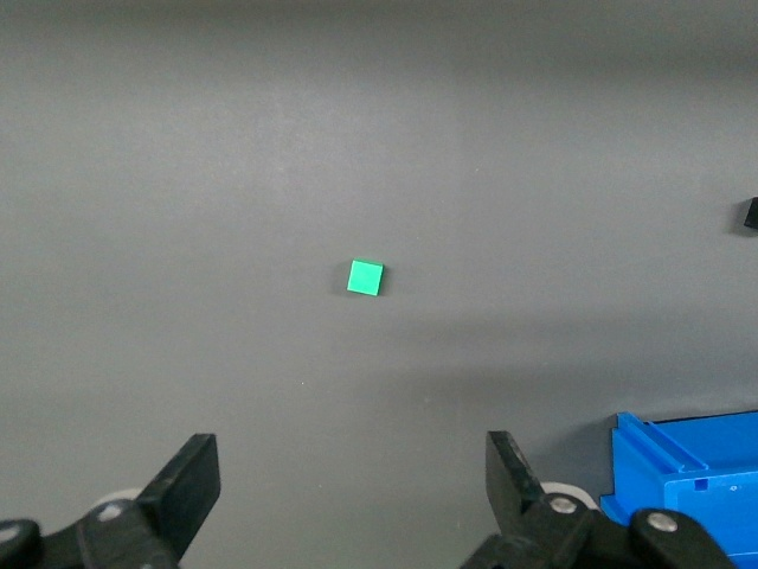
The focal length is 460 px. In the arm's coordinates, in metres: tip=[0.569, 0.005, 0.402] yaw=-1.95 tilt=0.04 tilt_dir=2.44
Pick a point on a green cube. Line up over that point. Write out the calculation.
Green cube: at (365, 277)
Going straight down, the gripper lands at: (379, 297)
Gap right in the picture ~ -0.016 m
Gap up in the picture ~ 0.026 m
Picture right, in the arm's axes = (cos(yaw), sin(yaw)) = (cos(-1.95), sin(-1.95)) = (-0.370, -0.929)
Picture up, in the arm's axes = (-sin(yaw), cos(yaw)) = (0.929, -0.370)
Move = gap right * picture right + gap up * picture up = -0.016 * (-0.370, -0.929) + 0.026 * (0.929, -0.370) = (0.030, 0.005) m
New position = tip + move = (0.569, 0.005) + (0.030, 0.005) = (0.599, 0.010) m
Length of the move = sqrt(0.030**2 + 0.005**2) = 0.030 m
Lined up already (within 0.02 m)? 0.030 >= 0.02, so no
